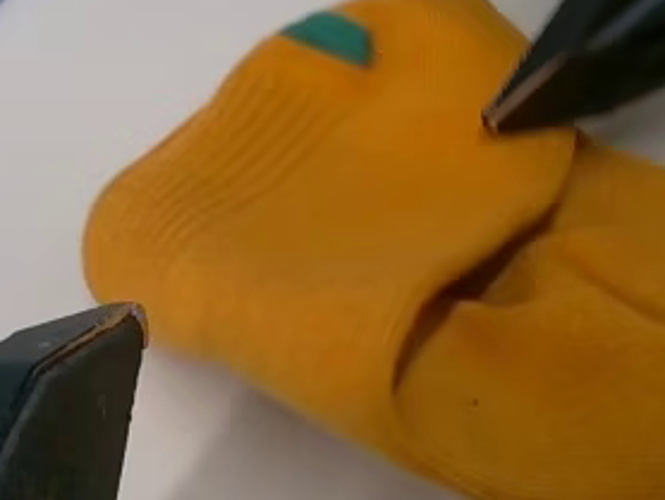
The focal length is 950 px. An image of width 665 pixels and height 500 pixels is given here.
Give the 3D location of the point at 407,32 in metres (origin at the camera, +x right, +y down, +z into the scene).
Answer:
(0.014, -0.039, 0.168)

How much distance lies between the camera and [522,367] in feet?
0.38

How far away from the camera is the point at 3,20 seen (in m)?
0.24

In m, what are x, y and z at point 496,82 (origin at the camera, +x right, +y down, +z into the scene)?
(0.028, -0.028, 0.159)

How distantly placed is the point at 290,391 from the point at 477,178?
0.05 m

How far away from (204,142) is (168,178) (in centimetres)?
1.0

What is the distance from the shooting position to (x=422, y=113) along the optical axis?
159 millimetres

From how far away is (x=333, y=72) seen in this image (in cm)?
16.8

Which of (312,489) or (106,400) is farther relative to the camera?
(312,489)

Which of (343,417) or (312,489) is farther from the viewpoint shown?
(312,489)

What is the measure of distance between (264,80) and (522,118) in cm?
4.8

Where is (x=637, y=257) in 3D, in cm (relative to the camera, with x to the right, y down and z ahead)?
(4.3, 0.1, 13.2)

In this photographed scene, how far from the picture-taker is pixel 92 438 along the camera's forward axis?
0.285ft

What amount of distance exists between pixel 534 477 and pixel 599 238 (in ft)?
0.15

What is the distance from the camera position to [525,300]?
128 mm

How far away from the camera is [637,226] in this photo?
0.14 metres

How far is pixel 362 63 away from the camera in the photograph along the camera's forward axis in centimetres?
16.8

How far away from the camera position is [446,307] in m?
0.12

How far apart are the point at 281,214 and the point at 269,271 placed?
0.02 m
